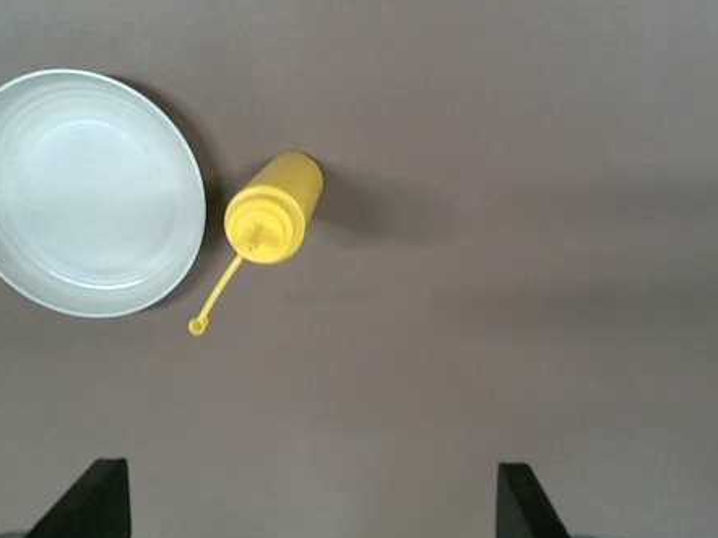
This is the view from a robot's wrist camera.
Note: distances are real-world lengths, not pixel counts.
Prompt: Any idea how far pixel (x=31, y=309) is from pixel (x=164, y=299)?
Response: around 5 in

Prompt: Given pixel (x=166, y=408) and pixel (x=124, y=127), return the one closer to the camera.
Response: pixel (x=124, y=127)

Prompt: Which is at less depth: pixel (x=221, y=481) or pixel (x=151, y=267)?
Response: pixel (x=151, y=267)

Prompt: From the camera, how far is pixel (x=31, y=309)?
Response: around 22 in

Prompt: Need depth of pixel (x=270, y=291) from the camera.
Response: around 21 in

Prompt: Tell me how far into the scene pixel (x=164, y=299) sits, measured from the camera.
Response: around 21 in

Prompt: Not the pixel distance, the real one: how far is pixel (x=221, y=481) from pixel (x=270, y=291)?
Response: around 8 in

